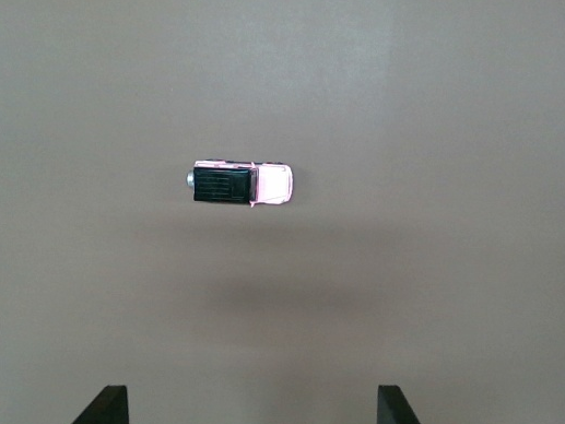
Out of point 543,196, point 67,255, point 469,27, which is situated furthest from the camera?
point 67,255

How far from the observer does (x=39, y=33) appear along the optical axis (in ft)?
1.774

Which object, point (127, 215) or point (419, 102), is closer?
point (419, 102)

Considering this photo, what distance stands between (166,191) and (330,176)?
8.74 inches

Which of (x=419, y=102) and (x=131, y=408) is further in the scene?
(x=131, y=408)

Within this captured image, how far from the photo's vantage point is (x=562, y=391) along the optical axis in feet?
2.024

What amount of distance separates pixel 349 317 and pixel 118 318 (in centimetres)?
33.9

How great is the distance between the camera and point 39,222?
591mm

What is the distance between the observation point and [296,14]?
0.526 metres

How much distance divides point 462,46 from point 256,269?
389 millimetres

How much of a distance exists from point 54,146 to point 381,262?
47.2 centimetres

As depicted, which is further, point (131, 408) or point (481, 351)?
point (131, 408)

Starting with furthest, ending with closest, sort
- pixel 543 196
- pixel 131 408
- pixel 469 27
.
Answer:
pixel 131 408
pixel 543 196
pixel 469 27

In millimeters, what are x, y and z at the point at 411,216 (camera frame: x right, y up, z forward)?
(174, -7, 571)

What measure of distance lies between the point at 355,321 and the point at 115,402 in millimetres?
506

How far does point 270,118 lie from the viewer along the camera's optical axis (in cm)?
55.2

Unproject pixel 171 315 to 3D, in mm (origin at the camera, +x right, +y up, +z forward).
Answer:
(-163, -152, 613)

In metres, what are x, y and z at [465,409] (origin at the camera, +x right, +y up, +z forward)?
(0.279, -0.301, 0.629)

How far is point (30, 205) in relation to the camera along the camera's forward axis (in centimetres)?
58.7

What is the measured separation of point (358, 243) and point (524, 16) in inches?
13.33

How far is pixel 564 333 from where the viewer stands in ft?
1.961

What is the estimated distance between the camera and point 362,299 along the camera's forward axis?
0.598 m

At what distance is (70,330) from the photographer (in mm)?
624
